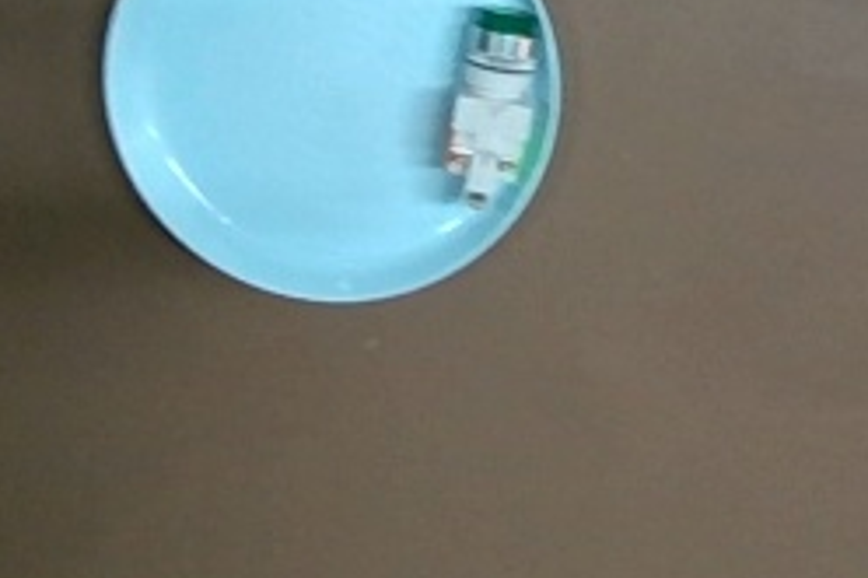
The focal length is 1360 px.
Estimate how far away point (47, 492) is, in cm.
61.2
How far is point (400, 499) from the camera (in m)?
0.62
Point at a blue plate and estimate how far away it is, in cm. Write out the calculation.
Location: (292, 19)
Opposite edges: (106, 80), (558, 80)
Apparent size = 558 − 106 = 452 px
Actual size ≈ 18.6 cm
Distance from the camera = focal length × actual size / apparent size = 1360 × 18.6 / 452 = 56.0 cm
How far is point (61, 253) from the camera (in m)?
0.59
